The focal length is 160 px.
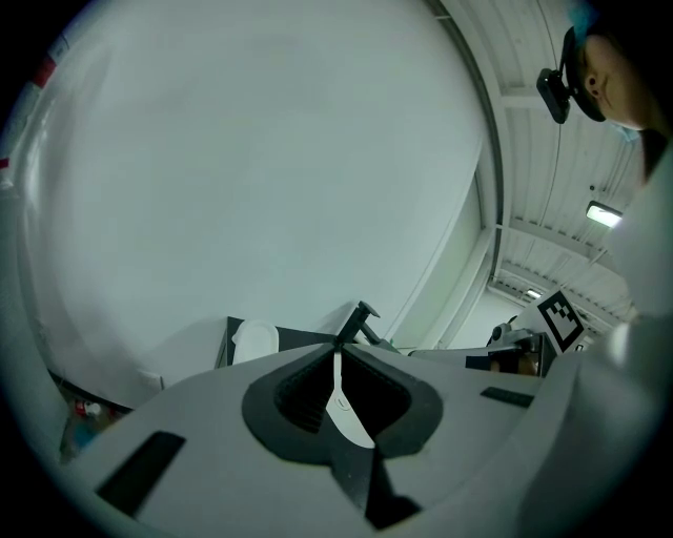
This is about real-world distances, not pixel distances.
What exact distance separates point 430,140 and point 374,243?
1.619 feet

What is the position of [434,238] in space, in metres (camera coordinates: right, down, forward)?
(0.498, -0.154, 0.735)

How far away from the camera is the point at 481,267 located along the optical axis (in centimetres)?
242.2

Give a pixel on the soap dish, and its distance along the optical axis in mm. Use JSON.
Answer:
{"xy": [252, 339], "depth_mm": 284}

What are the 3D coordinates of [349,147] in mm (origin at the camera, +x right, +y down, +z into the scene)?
(30, -304, 344)

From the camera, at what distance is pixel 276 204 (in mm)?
314

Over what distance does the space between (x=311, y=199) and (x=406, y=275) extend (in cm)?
55.7

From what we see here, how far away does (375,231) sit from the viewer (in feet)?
1.63

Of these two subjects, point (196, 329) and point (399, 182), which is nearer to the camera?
point (196, 329)

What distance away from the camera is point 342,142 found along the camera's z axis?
0.33 m

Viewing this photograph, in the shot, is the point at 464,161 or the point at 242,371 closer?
the point at 242,371

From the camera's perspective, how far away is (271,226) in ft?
1.07

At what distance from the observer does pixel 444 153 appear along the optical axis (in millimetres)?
549

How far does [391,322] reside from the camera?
31.76 inches

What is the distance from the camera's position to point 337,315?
550 mm

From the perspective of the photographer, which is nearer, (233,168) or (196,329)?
(233,168)

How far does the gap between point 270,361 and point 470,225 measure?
2189 millimetres

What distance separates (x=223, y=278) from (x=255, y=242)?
110 millimetres
